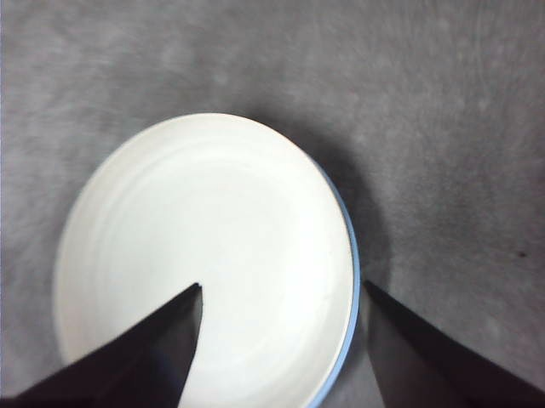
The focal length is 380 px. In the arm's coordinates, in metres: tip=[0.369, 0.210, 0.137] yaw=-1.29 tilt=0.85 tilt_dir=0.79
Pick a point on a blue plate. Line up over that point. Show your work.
Blue plate: at (351, 256)
Going straight down, the gripper lands at: (372, 315)
Error right in the picture ≈ 0.000 m
Error up in the picture ≈ 0.027 m
Picture right, in the arm's axes = (cos(yaw), sin(yaw)) = (cos(-1.29), sin(-1.29)) = (0.277, -0.961)
Picture up, in the arm's axes = (-sin(yaw), cos(yaw)) = (0.961, 0.277)
Move = error right * picture right + error up * picture up = 0.000 * (0.277, -0.961) + 0.027 * (0.961, 0.277) = (0.026, 0.007) m
Goal = tip + move = (0.369, 0.210) + (0.026, 0.007) = (0.395, 0.217) m
Distance to move = sqrt(0.026^2 + 0.007^2) = 0.027 m
Already lined up (within 0.02 m)? 0.027 >= 0.02, so no
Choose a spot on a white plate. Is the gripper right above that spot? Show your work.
White plate: at (214, 246)
Going straight down, the gripper lands at: (372, 315)
Error right in the picture ≈ -0.099 m
Error up in the picture ≈ 0.045 m
Picture right, in the arm's axes = (cos(yaw), sin(yaw)) = (cos(-1.29), sin(-1.29)) = (0.277, -0.961)
Picture up, in the arm's axes = (-sin(yaw), cos(yaw)) = (0.961, 0.277)
Move = error right * picture right + error up * picture up = -0.099 * (0.277, -0.961) + 0.045 * (0.961, 0.277) = (0.016, 0.108) m
Goal = tip + move = (0.369, 0.210) + (0.016, 0.108) = (0.385, 0.318) m
Distance to move = sqrt(0.016^2 + 0.108^2) = 0.109 m
Lined up (within 0.02 m)? 0.109 >= 0.02, so no
